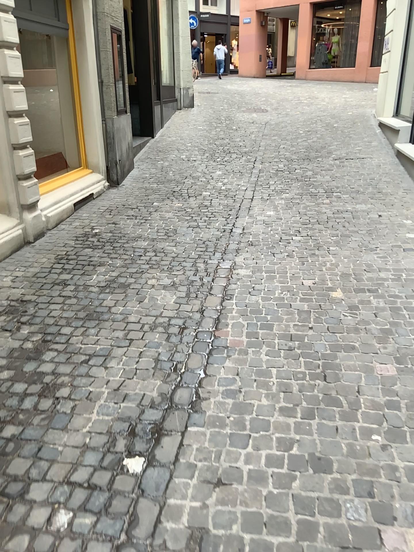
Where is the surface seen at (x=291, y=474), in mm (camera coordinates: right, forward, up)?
(352, 1901, -847)

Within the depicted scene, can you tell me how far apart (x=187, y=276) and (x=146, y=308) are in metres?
0.64

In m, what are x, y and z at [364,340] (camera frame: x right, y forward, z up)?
(0.98, 2.85, -0.44)

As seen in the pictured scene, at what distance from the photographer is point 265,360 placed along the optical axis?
2.69 metres

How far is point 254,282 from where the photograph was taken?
3.70 meters

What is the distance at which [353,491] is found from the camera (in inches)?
71.4

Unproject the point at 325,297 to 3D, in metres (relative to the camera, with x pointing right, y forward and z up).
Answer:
(0.89, 3.42, -0.21)

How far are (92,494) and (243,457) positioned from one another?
64cm

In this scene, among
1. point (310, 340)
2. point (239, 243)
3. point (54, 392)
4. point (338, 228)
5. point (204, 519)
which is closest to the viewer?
point (204, 519)

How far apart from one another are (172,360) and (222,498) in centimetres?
101

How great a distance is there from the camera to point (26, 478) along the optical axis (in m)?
1.90

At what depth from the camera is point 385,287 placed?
354 cm

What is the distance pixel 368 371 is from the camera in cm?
255

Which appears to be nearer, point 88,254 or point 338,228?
point 88,254

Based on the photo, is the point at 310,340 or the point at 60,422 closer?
the point at 60,422

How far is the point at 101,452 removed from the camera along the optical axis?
204cm

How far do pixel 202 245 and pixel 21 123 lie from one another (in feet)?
6.71

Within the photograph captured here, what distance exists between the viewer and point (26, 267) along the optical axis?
3.98m

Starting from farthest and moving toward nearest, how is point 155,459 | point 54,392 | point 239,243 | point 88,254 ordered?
point 239,243
point 88,254
point 54,392
point 155,459

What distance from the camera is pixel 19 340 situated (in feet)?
9.53

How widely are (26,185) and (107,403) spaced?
2.86 m

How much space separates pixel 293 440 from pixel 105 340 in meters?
1.36

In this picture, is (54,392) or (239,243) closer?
(54,392)
